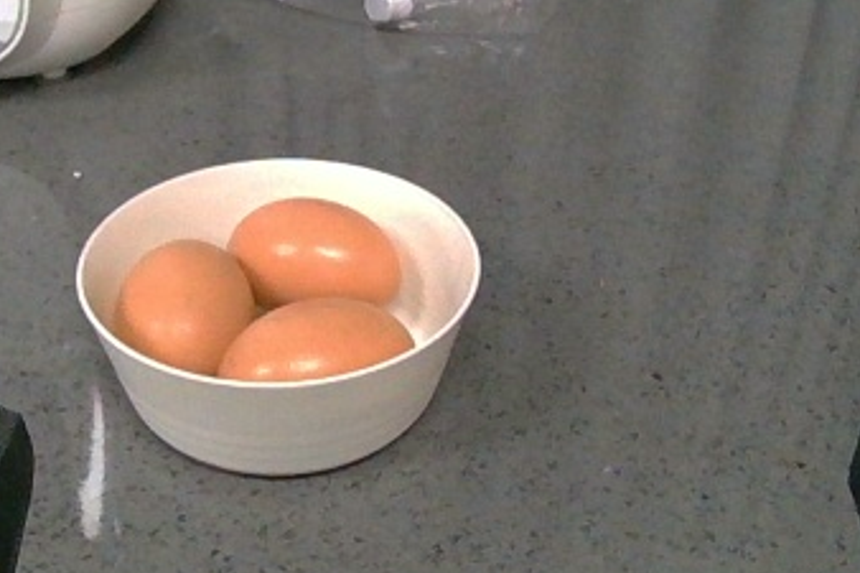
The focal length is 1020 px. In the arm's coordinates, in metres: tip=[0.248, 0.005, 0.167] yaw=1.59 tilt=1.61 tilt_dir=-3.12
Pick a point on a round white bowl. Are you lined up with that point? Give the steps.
Round white bowl: at (281, 383)
Where the gripper would land if lowered straight down: below the image
Offset right in the image ≈ -0.025 m
Offset up in the image ≈ 0.126 m
Image right, in the arm's axes = (cos(yaw), sin(yaw)) = (cos(1.59), sin(1.59)) = (-0.019, 1.000)
Image up, in the arm's axes = (-sin(yaw), cos(yaw)) = (-1.000, -0.019)
Move = offset right * image right + offset up * image up = -0.025 * (-0.019, 1.000) + 0.126 * (-1.000, -0.019) = (-0.126, -0.027) m
Goal = tip + move = (0.248, 0.005) + (-0.126, -0.027) = (0.122, -0.022) m
Length of the move = sqrt((-0.126)^2 + (-0.027)^2) = 0.129 m
Lined up (within 0.02 m)? 0.129 >= 0.02, so no
